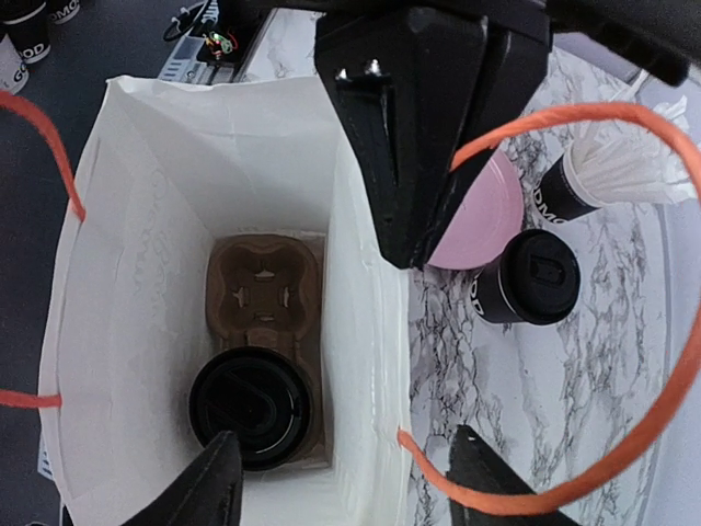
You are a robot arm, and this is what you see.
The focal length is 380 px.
- Give me the direct distance from the spot at <521, 458> to the spot at <33, 167>. Measure in cm.
- about 74.3 cm
- Does the spot at <601, 374> appear closer to the camera than the spot at <94, 301> in this picture? Return a boolean.
- false
- What is the distance between the camera and the spot at <375, 79>? Measure in cm.
- about 10.5 cm
- which one closer to camera, the spot at <72, 331> or the spot at <218, 27>?
- the spot at <72, 331>
